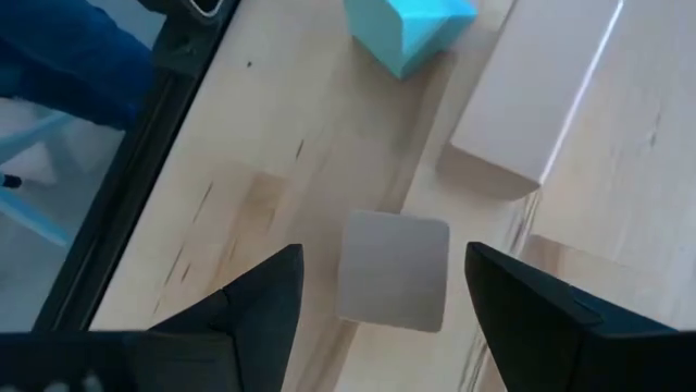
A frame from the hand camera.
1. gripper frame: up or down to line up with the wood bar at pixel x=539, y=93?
up
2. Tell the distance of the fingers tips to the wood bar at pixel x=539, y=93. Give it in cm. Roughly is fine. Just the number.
6
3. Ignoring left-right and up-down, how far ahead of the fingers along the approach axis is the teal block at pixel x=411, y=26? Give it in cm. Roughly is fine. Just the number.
2
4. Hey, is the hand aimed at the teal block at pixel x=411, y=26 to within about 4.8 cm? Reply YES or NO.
NO
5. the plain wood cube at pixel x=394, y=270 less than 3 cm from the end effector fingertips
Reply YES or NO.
YES
